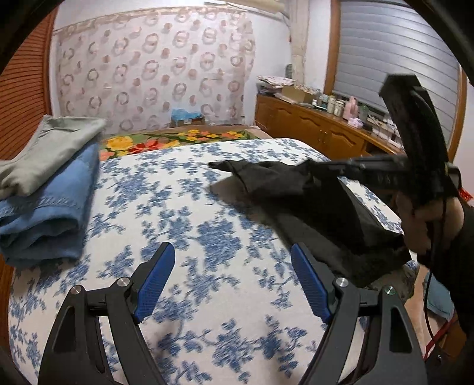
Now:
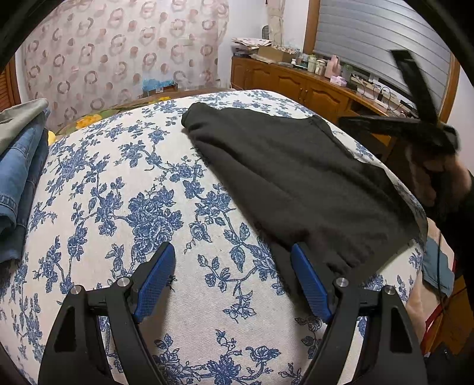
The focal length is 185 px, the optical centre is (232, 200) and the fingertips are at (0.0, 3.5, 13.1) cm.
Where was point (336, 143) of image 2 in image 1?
[345, 191]
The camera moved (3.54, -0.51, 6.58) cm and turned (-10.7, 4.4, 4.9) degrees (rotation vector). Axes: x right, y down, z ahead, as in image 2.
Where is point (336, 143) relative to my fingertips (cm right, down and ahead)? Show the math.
Match in image 1: (345, 191)
Lens distortion: too large to triangulate
Depth ~ 22.3 cm
Right of the camera ~ 14.8 cm
Down from the camera ~ -8.1 cm
From the fingertips = (right, down, depth) - fingertips = (14.8, -8.1, 22.3) - (0.0, 3.5, 13.1) = (14.8, -11.6, 9.2) cm
If I closed now, would that point be between the fingertips? no
